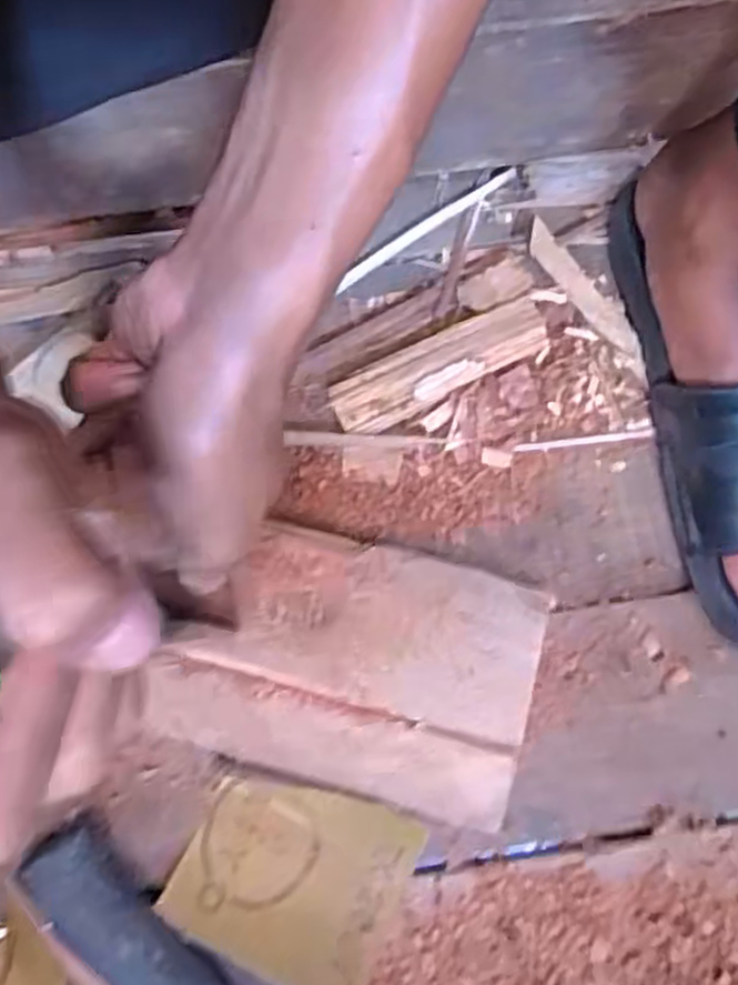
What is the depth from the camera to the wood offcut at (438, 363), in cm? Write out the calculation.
Edge pixels: (337, 420), (546, 316)
Physical size parallel to the image plane ~ 13.2 cm
Apparent size = sqrt((546 - 337)**2 + (420 - 316)**2) = 233 px
Focal length ~ 850 px
Distance = focal length * physical size / apparent size = 850 * 13.2 / 233 = 48.2 cm
